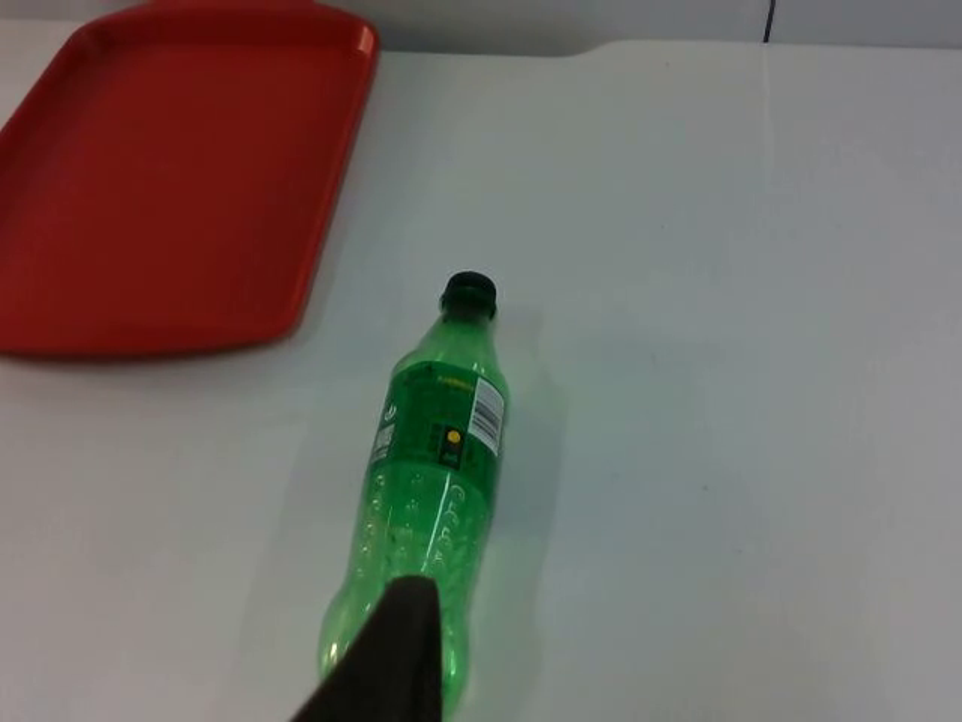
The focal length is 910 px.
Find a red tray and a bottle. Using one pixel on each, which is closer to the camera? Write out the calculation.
Red tray: pixel (175, 151), depth ≈ 66.0 cm
Bottle: pixel (436, 455), depth ≈ 40.5 cm
Compare the depths: 40.5 < 66.0
Closer: bottle
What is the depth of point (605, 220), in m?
0.593
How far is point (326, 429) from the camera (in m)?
0.495
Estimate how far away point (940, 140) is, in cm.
62.6
